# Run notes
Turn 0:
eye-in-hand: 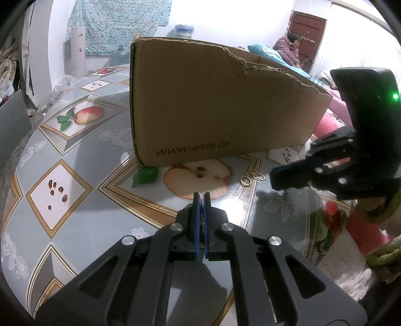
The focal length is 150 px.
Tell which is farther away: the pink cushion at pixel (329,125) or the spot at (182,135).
pink cushion at pixel (329,125)

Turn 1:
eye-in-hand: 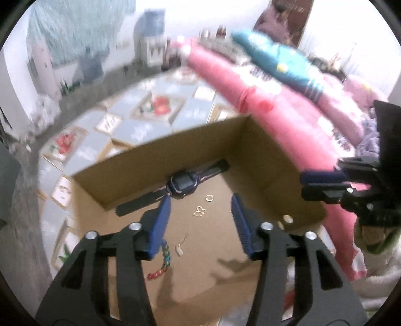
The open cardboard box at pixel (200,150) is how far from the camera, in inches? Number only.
10.3

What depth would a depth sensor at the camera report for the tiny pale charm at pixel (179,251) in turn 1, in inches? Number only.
8.3

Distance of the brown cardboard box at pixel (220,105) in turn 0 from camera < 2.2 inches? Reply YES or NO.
NO

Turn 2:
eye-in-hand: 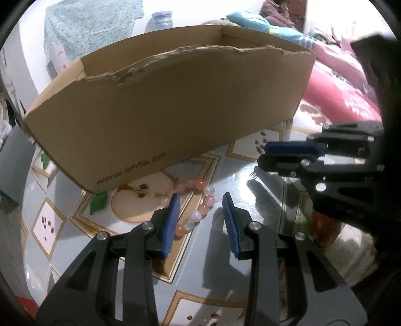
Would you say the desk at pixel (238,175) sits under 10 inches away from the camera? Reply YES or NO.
YES

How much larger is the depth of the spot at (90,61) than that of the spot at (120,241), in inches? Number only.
4.3

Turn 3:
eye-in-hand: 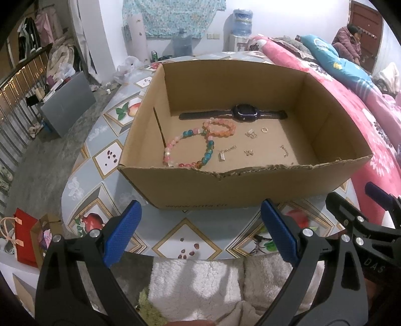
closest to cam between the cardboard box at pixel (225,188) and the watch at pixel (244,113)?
cardboard box

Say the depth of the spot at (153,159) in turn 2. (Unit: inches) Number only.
5.4

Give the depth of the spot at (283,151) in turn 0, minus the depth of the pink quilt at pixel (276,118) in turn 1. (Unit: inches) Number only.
-6.9

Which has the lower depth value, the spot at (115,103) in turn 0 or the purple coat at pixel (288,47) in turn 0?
spot at (115,103) in turn 0

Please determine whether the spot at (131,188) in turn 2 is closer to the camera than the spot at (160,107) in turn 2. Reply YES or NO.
NO

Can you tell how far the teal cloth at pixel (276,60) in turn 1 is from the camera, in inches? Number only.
20.6

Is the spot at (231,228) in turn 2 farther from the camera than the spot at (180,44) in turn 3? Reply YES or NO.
NO

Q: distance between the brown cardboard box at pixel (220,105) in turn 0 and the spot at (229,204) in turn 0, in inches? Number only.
3.4

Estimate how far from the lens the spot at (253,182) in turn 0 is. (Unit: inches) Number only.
6.3

